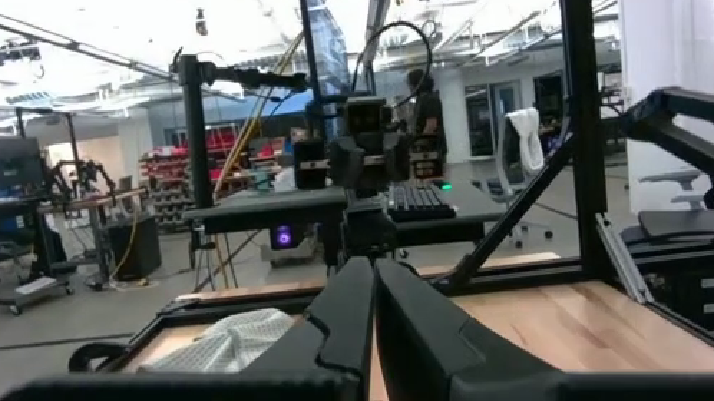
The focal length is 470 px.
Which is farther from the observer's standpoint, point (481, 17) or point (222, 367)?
point (481, 17)

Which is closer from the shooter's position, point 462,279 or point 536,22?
point 462,279

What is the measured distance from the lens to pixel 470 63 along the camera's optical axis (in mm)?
4709

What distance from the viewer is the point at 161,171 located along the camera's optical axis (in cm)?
474.8

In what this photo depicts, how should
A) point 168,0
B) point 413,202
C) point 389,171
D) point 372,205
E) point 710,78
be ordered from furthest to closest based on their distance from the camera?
point 168,0 → point 710,78 → point 413,202 → point 372,205 → point 389,171

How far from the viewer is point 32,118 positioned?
184.58 inches

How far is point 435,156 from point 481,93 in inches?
169.76

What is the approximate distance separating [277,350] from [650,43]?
407.0cm

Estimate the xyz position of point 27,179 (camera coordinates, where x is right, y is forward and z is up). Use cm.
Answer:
(-283.0, 379.7, 17.8)

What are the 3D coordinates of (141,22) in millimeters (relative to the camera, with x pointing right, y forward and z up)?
(-2148, 4456, 1776)

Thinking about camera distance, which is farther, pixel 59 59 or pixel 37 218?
pixel 59 59

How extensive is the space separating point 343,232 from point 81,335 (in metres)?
2.776

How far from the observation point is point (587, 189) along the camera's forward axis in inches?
30.12

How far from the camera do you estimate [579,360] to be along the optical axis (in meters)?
0.547

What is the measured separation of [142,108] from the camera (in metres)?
4.958

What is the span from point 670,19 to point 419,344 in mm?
4093

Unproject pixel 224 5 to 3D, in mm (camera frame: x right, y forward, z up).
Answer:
(-1303, 4447, 1918)

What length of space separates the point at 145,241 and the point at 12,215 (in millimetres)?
1056

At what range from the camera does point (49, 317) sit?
3214 millimetres

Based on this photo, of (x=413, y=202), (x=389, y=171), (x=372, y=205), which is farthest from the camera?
(x=413, y=202)

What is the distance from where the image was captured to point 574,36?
0.727 m

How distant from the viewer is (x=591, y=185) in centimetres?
76.1

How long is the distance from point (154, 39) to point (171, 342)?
4613 mm
